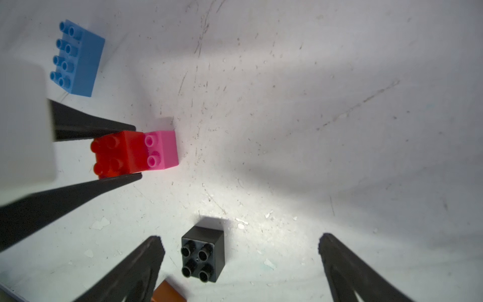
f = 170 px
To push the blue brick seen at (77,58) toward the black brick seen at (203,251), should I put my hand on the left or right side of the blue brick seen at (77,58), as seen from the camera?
left

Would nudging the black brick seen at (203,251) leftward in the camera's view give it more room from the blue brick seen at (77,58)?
no

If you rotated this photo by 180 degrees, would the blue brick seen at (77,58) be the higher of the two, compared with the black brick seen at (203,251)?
no

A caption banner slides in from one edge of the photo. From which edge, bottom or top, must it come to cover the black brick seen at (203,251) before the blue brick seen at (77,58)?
bottom

